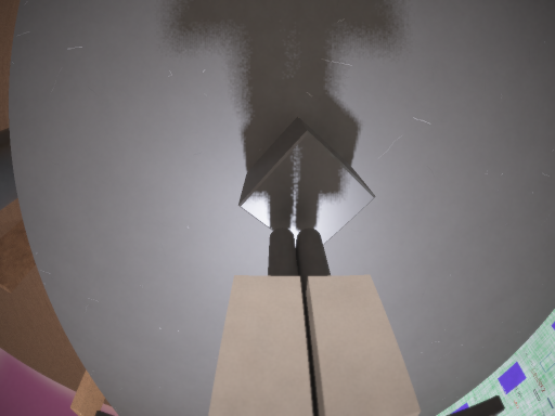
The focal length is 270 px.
Question: For the log: distance between the surface at (530, 148) and the cube at (304, 185)?
Answer: ~9.8 inches

Question: For the log: distance between the surface at (521, 351) and the surface at (5, 269)?
Answer: ~82.4 inches

Question: For the log: distance between the surface at (537, 153) and the surface at (66, 156)?
Answer: ~17.7 inches

Question: For the log: distance between the surface at (249, 14) and the surface at (99, 23)?
Answer: ~4.5 inches

Question: Please report the distance between the lens and the surface at (249, 14).
Answer: ~5.4 inches

